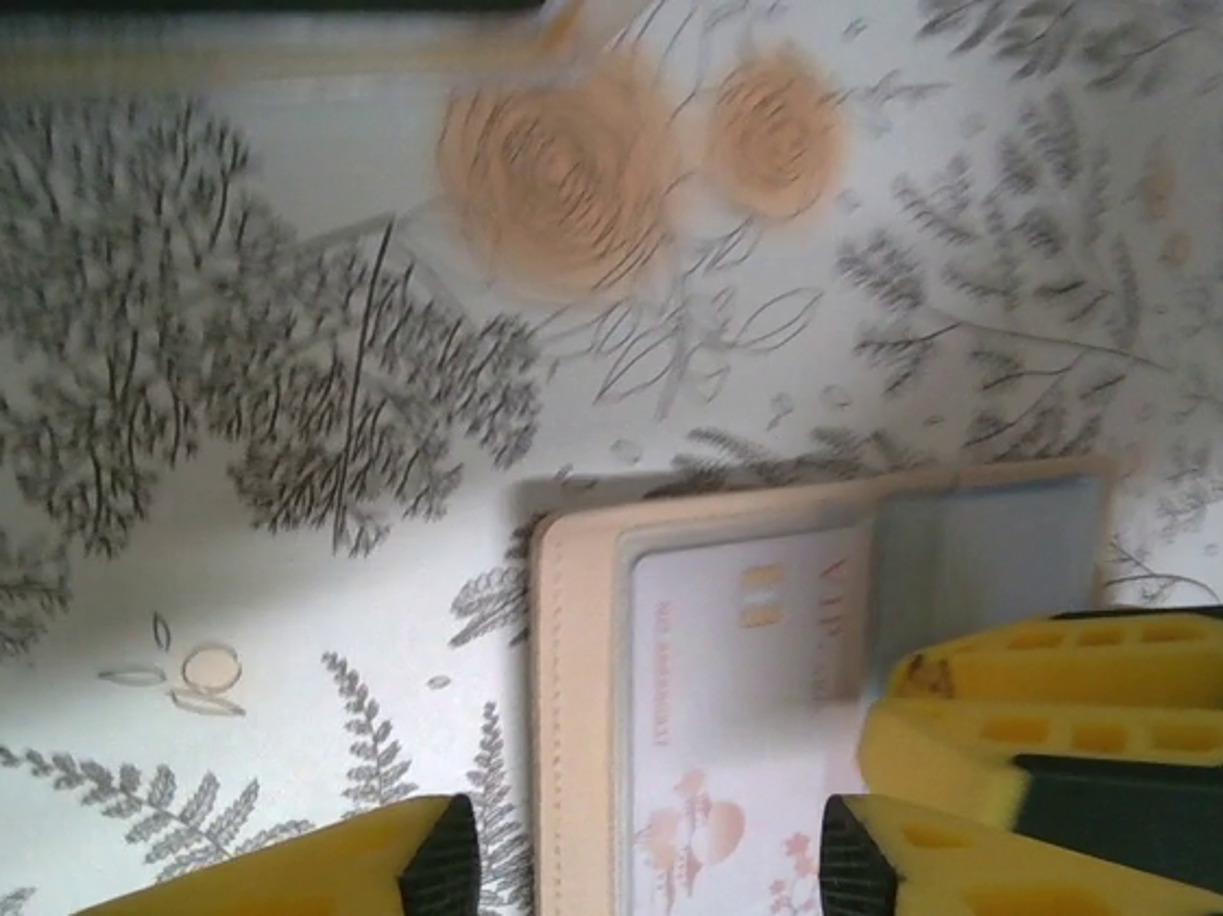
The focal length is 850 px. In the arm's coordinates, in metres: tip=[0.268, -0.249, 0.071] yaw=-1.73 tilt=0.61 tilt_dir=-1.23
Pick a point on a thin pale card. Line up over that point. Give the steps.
Thin pale card: at (740, 736)
Spot straight below the gripper: (475, 688)
Gap right in the picture ≈ 0.048 m
Gap up in the picture ≈ -0.018 m
Picture right, in the arm's axes = (cos(yaw), sin(yaw)) = (cos(-1.73), sin(-1.73)) = (-0.159, -0.987)
Picture up, in the arm's axes = (-sin(yaw), cos(yaw)) = (0.987, -0.159)
Move = gap right × picture right + gap up × picture up = 0.048 × (-0.159, -0.987) + (-0.018) × (0.987, -0.159) = (-0.025, -0.045) m
Goal = tip + move = (0.268, -0.249) + (-0.025, -0.045) = (0.243, -0.294) m
Distance to move = √((-0.025)² + (-0.045)²) = 0.051 m
Lined up before moving (within 0.02 m)? 0.051 ≥ 0.02, so no
